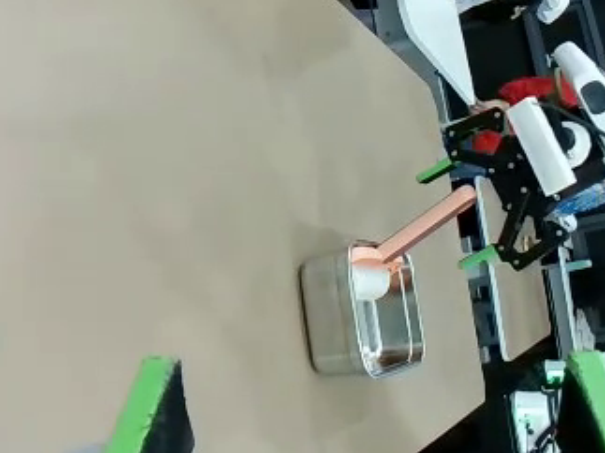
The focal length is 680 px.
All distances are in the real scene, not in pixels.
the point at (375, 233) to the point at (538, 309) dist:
217 cm
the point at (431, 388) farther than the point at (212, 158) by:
37 cm
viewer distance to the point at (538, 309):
276 cm
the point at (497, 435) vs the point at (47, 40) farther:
The point at (497, 435)
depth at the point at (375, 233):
82 cm
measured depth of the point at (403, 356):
71 cm
